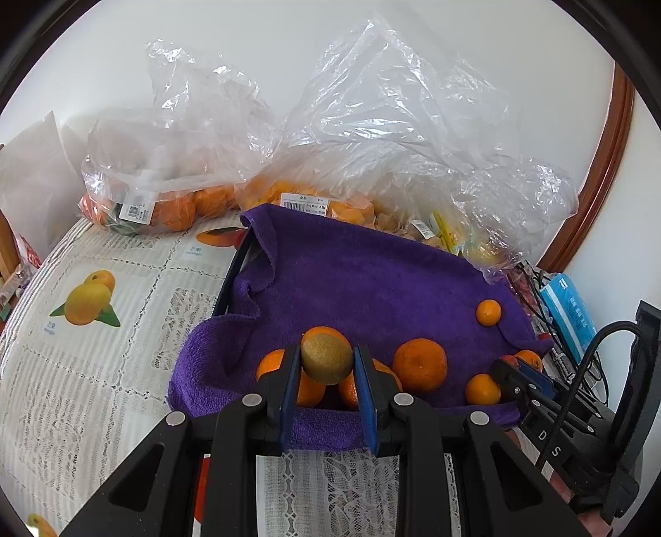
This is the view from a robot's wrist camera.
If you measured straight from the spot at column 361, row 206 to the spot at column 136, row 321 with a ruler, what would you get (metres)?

0.253

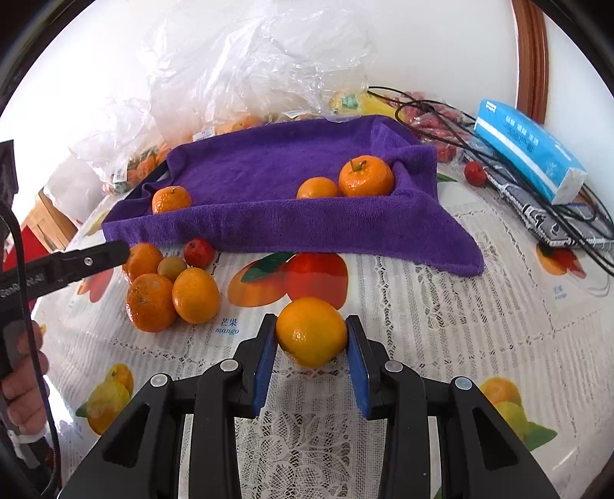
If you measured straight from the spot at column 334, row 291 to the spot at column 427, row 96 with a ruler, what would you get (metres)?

0.387

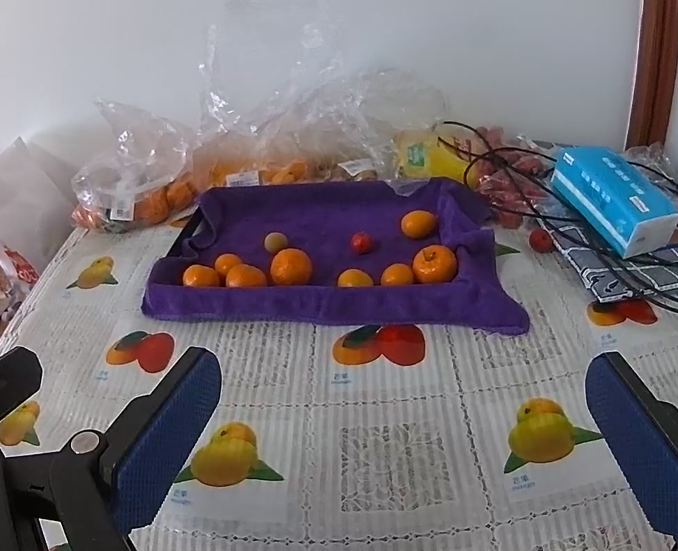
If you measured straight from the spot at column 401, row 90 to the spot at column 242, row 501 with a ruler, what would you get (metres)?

0.400

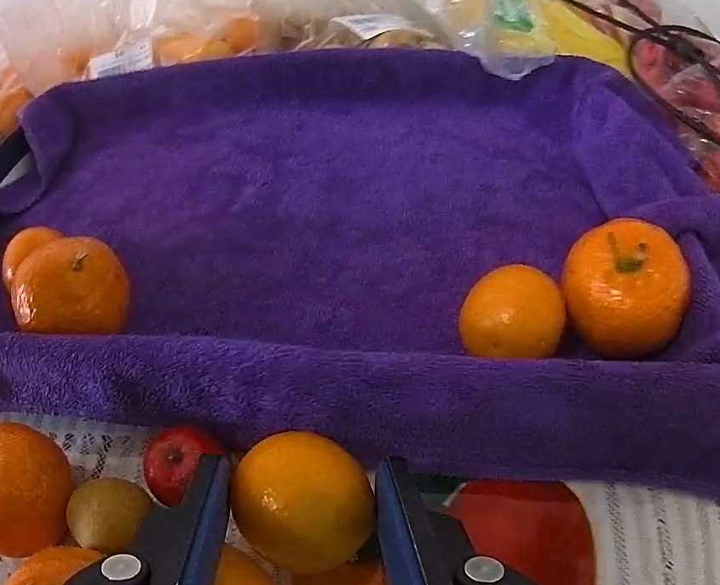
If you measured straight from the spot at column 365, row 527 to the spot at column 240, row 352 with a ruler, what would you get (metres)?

0.053

